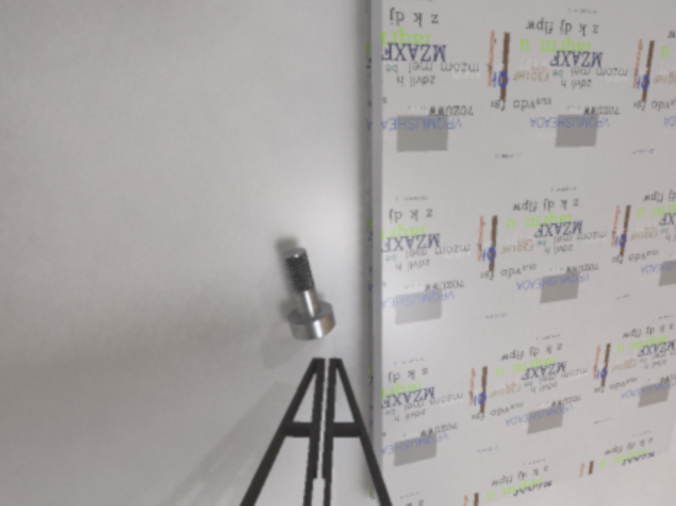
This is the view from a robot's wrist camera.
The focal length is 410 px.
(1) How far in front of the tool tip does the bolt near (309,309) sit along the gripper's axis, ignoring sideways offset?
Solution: Approximately 0.006 m.
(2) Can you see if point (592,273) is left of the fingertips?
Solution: no
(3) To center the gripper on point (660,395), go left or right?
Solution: Right, that's it.
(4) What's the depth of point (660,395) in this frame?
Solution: Point (660,395) sits about 0.180 m away.
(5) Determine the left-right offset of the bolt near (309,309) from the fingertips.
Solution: Around 0.005 m to the left.
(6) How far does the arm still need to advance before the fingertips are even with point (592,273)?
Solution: Looks like 0.030 m.
